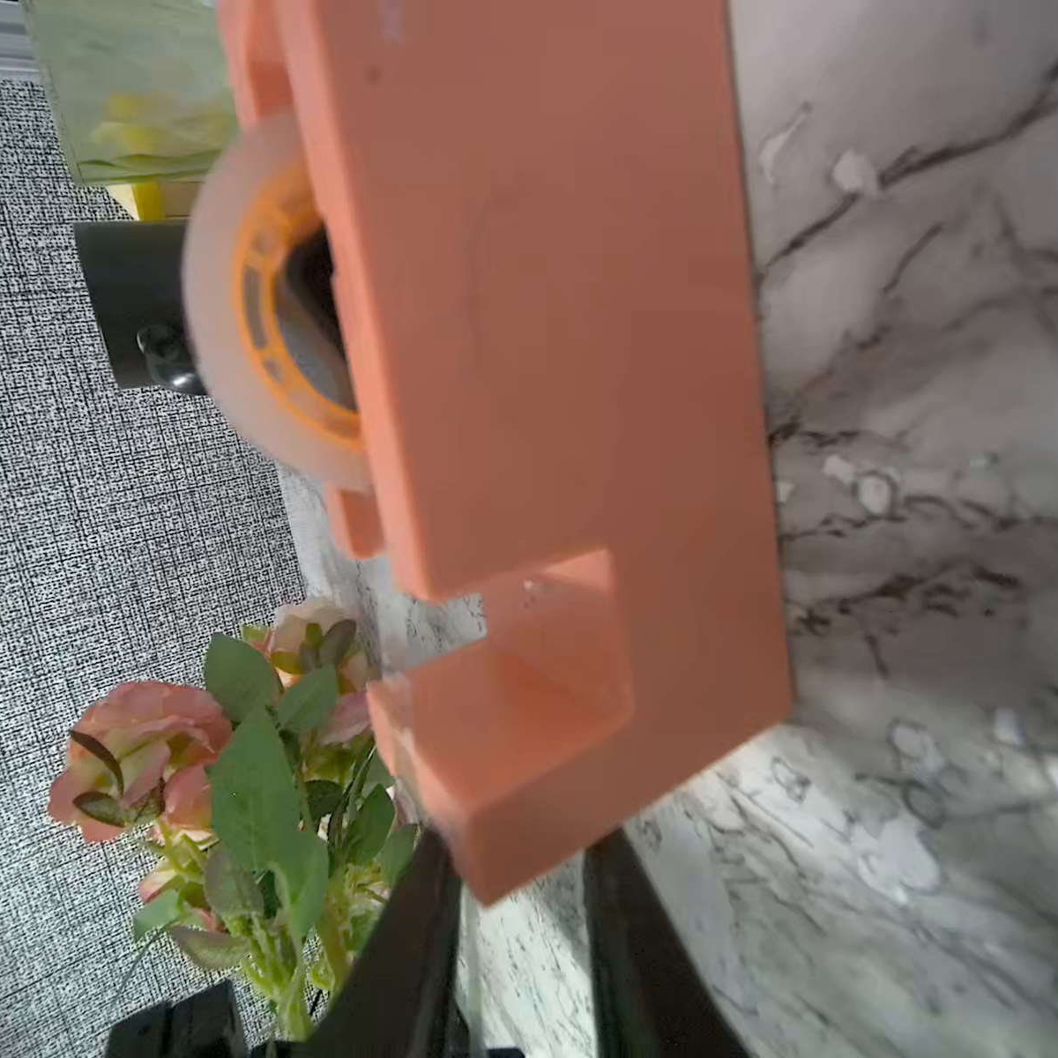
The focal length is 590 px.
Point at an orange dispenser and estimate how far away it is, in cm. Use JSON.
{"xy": [543, 453], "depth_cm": 6.8}
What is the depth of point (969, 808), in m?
0.08
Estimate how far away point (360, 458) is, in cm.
7.3
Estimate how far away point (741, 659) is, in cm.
8.9
